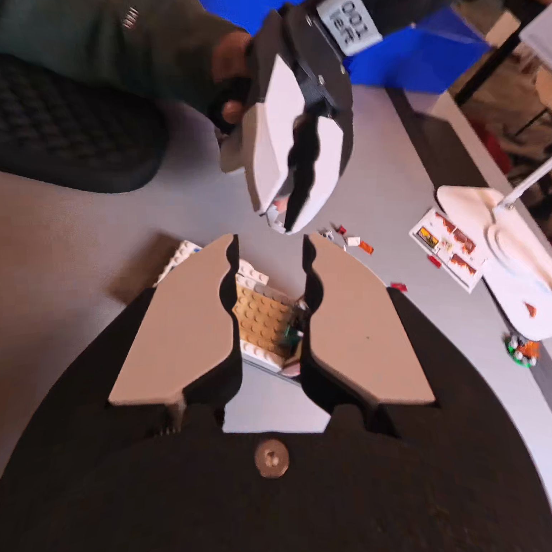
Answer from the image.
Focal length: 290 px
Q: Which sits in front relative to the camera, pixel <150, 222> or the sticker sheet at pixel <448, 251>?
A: pixel <150, 222>
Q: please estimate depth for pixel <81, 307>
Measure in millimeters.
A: 201 millimeters
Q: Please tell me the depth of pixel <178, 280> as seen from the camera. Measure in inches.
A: 3.8 inches
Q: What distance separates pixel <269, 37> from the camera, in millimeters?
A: 153 millimeters
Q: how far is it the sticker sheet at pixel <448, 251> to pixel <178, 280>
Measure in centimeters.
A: 36.6 centimeters
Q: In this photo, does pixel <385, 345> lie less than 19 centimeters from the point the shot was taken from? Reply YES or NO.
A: YES
